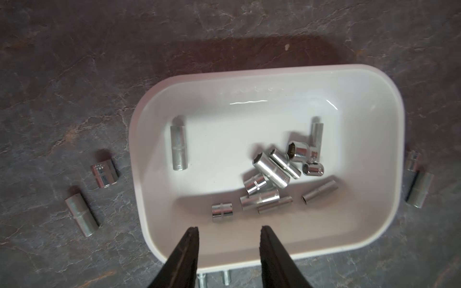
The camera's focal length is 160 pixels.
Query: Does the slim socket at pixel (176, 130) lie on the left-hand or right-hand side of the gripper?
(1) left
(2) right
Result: (1) left
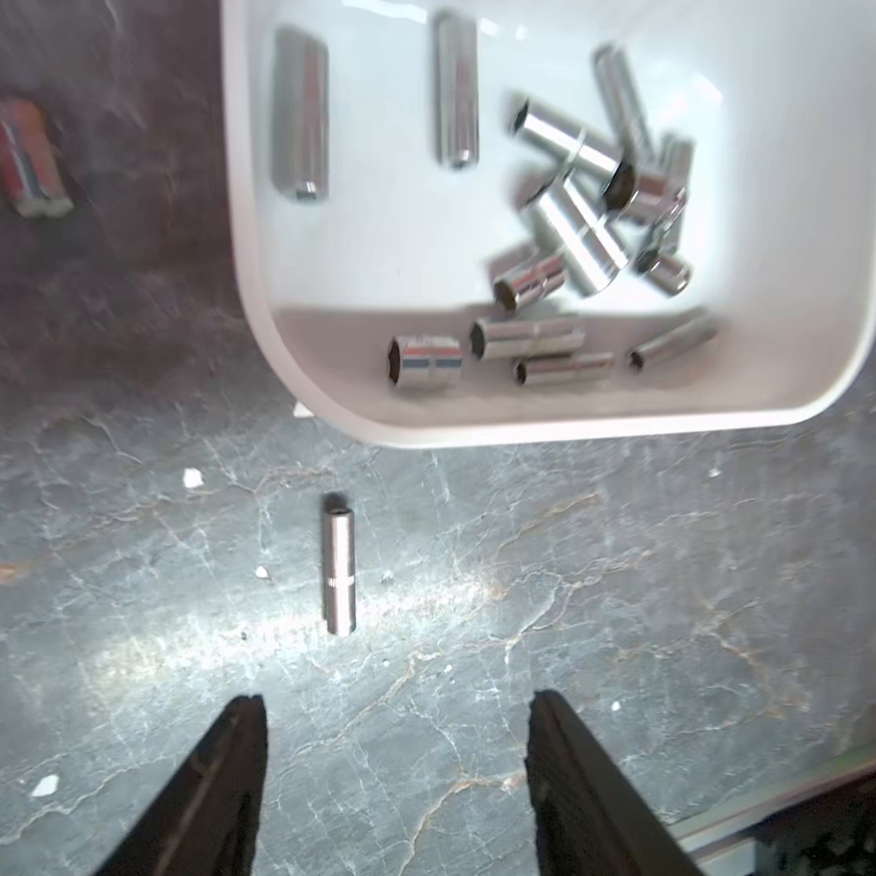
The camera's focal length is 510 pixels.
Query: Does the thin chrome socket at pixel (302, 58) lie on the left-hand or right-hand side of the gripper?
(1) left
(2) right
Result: (1) left
